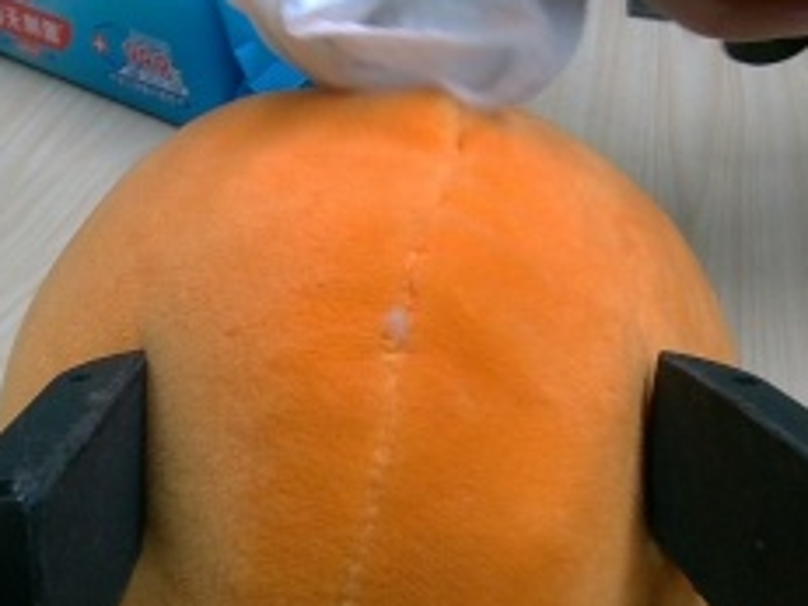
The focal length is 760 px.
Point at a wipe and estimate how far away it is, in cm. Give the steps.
Location: (386, 8)
Edges: (250, 17), (582, 17)
Size in pixels = 582 - 250 = 332 px
Physical size: about 5.0 cm
Distance from the camera = focal length * physical size / size in pixels = 760 * 5.0 / 332 = 11.4 cm
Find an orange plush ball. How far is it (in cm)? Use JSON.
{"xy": [400, 288], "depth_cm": 8.3}
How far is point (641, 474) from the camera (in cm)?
8.7
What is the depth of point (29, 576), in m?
0.062
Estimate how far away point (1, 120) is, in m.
0.286
